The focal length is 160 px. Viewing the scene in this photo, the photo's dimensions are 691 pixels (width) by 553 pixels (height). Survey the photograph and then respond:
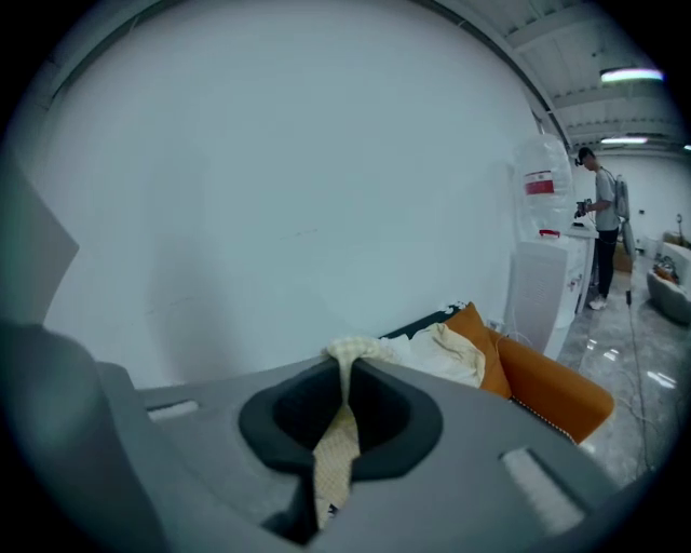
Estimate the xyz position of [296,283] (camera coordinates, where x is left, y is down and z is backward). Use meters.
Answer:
(0.137, 0.017, -0.409)

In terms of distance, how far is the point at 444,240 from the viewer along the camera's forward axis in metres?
0.52

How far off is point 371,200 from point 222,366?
661mm

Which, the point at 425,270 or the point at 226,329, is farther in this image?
the point at 425,270

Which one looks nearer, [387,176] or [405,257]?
[387,176]

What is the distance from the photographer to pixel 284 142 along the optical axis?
0.32 m

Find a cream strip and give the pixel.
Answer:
(339, 432)

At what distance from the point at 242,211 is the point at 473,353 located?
2.320 ft

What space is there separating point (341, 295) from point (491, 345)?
52.8cm

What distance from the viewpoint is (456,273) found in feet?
1.86

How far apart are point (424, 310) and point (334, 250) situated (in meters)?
0.39

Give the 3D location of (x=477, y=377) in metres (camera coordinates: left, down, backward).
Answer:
(-0.352, 0.275, -0.335)

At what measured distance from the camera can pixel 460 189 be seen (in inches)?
19.58

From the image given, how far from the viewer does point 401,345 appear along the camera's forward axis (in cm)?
43.1

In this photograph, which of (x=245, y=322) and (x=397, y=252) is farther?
(x=397, y=252)

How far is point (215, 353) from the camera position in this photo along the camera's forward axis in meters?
0.38

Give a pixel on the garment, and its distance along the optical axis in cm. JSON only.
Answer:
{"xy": [437, 351], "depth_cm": 37.6}

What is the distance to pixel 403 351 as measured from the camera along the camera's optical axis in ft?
1.32

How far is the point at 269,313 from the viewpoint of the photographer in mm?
404
